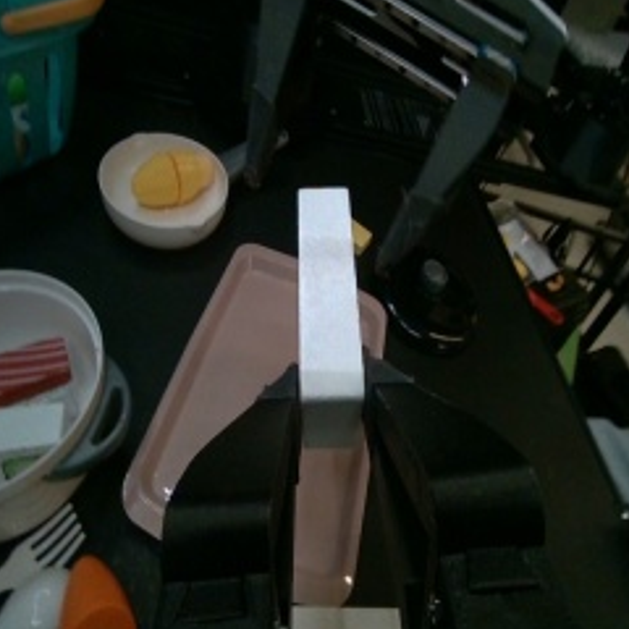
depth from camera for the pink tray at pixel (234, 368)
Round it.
33 centimeters
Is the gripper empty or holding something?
Holding something
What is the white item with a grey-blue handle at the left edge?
A pot
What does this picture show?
A black gripper holds a white block above a dark table set with a tray, a bowl, a pot and other toy kitchen items.
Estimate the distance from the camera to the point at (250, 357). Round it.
34 centimeters
